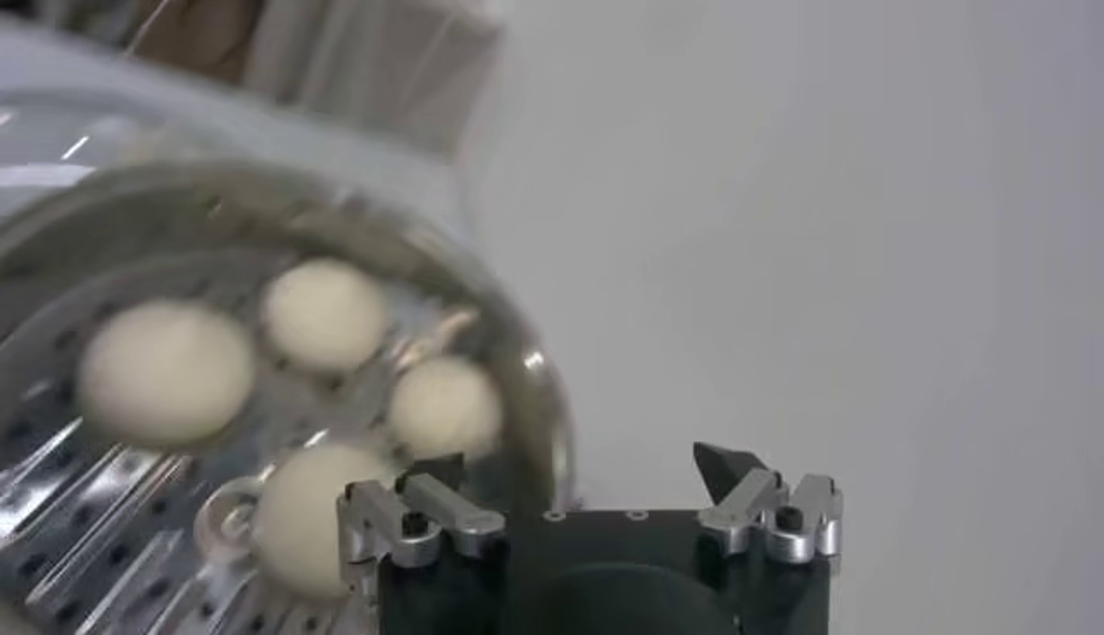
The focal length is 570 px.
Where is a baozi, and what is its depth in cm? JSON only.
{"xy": [164, 373], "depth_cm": 27.4}
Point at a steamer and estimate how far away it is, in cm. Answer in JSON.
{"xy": [539, 414], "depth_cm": 37.3}
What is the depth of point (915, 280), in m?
0.40
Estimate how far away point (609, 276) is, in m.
0.62
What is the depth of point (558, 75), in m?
0.73
